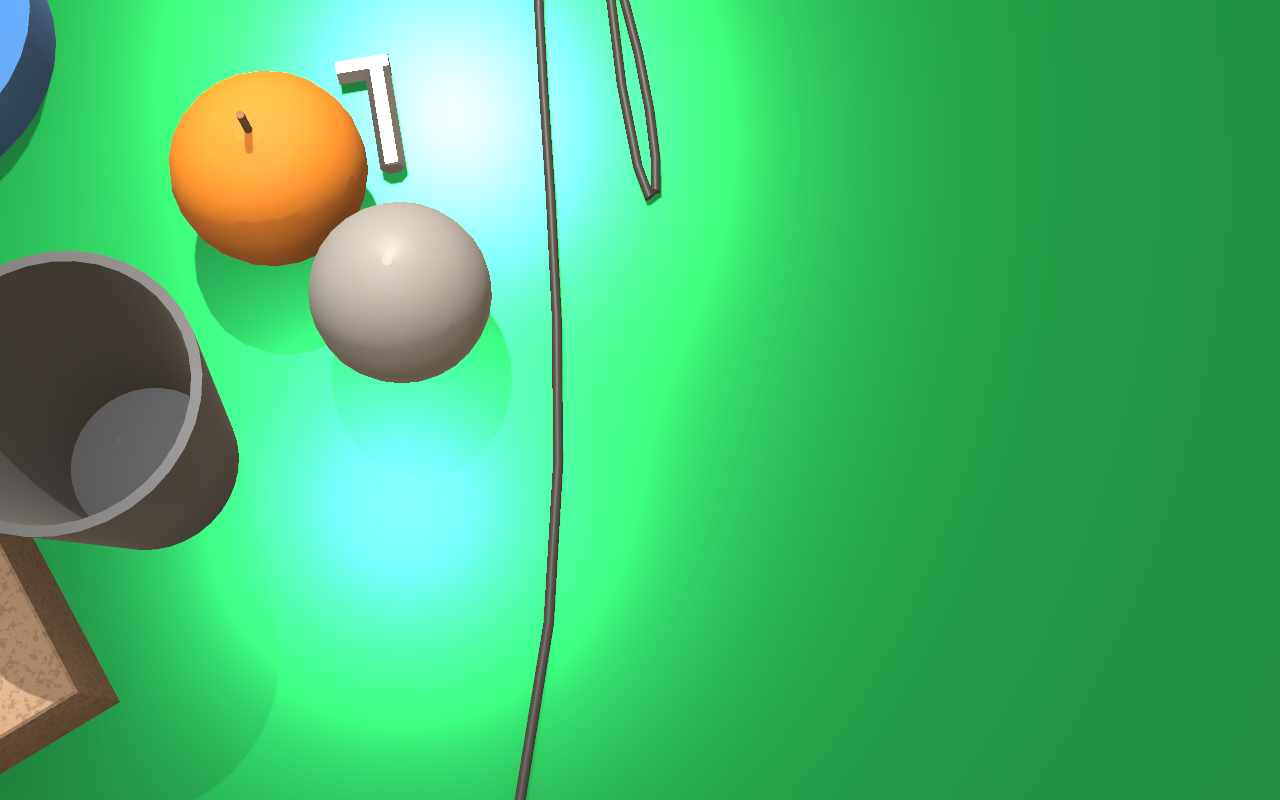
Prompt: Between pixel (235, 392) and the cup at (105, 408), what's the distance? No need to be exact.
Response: Approx. 4 cm.

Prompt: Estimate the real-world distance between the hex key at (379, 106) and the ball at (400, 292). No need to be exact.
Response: Approx. 10 cm.

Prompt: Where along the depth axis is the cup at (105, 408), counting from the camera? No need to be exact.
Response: Approx. 48 cm.

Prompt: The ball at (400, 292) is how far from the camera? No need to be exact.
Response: Approx. 44 cm.

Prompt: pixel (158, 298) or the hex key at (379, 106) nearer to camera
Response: Pixel (158, 298).

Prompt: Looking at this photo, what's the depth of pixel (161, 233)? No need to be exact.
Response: Approx. 50 cm.

